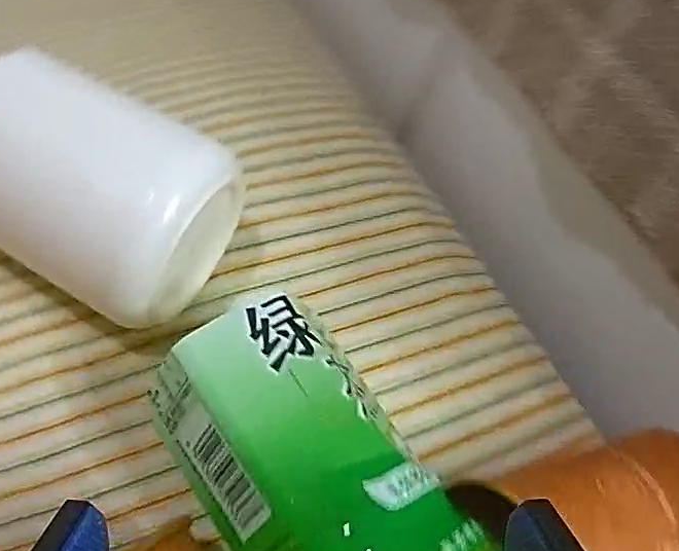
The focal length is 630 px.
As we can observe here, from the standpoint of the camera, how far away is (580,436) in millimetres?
232

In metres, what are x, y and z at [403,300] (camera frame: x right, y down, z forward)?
(0.025, 0.010, 0.250)

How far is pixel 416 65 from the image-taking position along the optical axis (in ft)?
0.991

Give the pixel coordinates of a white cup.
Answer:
[82,197]

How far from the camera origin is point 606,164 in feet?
0.703

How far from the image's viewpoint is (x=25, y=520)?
17.5 centimetres

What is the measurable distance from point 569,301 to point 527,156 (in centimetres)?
6.3

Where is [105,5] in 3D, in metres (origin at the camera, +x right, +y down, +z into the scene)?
(-0.131, -0.158, 0.324)

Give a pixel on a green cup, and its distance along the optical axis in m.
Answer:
(330,531), 0.139 m

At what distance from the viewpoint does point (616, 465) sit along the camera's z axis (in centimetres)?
16.6

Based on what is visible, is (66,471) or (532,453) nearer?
(66,471)

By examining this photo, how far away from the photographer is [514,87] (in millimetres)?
249

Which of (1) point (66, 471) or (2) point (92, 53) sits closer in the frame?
(1) point (66, 471)

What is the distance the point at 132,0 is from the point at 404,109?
6.67 inches

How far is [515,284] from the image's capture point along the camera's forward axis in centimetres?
28.3

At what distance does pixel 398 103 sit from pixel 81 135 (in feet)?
0.609

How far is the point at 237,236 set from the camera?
250 mm

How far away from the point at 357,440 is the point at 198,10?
0.277 meters

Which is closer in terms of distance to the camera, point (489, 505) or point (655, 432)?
point (489, 505)
